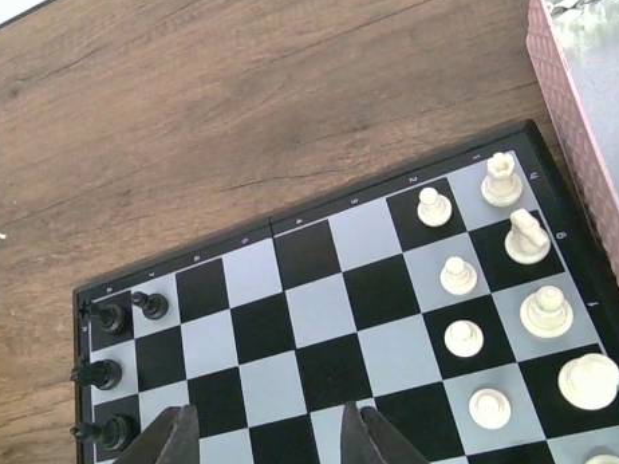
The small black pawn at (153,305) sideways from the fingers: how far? Left: 6.4 centimeters.
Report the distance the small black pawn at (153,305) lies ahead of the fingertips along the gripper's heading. 18.2 centimeters.
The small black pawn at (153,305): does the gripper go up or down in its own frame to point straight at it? Down.
